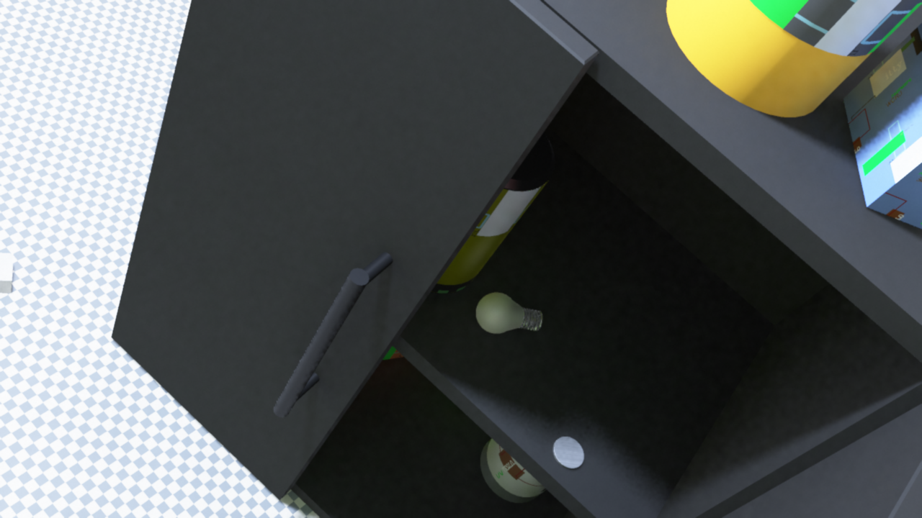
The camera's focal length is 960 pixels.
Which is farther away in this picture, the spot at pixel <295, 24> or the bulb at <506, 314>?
the bulb at <506, 314>
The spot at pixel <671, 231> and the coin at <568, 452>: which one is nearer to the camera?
the coin at <568, 452>
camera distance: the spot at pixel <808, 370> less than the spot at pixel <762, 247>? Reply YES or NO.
YES
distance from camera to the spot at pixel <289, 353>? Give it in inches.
25.9 in
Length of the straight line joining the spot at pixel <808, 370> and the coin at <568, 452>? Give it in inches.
6.0 in
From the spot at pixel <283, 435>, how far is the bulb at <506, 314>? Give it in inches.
8.7 in
